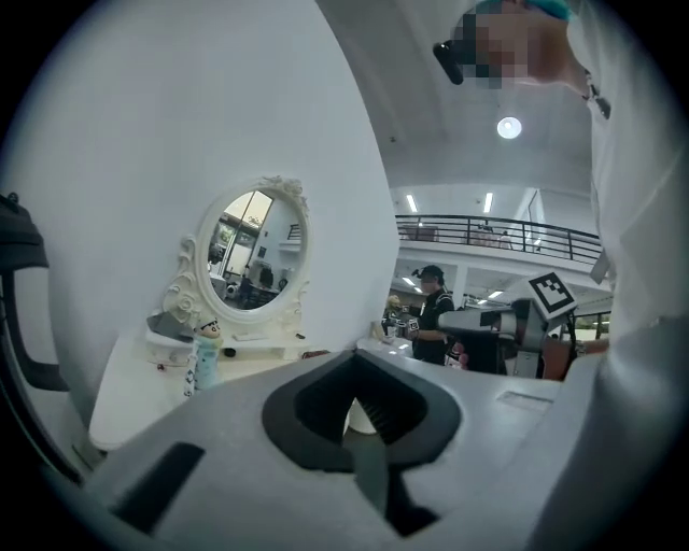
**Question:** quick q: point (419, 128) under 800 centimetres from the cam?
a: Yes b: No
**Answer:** a

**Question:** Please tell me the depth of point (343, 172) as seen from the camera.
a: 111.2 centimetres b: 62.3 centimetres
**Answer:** a

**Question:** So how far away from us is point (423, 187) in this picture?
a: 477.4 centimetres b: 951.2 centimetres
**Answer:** a

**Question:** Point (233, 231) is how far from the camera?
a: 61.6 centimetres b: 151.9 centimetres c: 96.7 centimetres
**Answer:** a

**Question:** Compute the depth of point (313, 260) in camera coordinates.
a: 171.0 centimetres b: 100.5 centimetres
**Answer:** b

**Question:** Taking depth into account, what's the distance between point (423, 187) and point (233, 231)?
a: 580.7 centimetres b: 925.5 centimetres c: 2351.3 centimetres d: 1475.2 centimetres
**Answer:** a

